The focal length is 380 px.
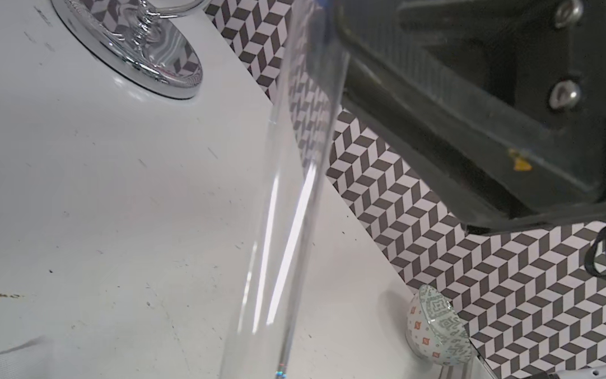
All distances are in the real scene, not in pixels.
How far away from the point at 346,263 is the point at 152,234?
0.904 ft

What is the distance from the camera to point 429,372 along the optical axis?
0.484 metres

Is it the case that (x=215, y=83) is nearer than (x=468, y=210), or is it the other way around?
(x=468, y=210)

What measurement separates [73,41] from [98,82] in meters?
0.046

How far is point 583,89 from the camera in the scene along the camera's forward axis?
0.089 meters

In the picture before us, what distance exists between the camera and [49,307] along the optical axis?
24.2 centimetres

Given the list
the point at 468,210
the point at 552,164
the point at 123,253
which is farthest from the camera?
the point at 123,253

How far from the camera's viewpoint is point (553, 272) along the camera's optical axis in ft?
1.807

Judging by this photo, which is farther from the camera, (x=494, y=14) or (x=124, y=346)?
(x=124, y=346)

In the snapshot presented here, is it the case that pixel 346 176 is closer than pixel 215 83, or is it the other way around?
pixel 215 83

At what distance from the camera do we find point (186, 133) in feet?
1.509

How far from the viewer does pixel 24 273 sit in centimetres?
24.7

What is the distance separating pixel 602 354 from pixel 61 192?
0.742m

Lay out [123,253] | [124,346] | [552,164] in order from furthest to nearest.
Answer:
[123,253], [124,346], [552,164]

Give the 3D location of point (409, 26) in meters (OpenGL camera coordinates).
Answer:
(0.026, 0.035, -0.094)

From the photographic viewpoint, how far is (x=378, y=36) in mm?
87

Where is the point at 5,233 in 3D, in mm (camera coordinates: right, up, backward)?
(-177, -29, -258)

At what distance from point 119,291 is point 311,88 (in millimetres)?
243

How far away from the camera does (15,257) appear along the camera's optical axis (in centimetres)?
25.2

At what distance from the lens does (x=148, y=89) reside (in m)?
0.461

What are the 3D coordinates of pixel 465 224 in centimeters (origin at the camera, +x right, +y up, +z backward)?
(5.6, -1.1, -12.2)

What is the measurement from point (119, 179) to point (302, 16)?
0.970ft
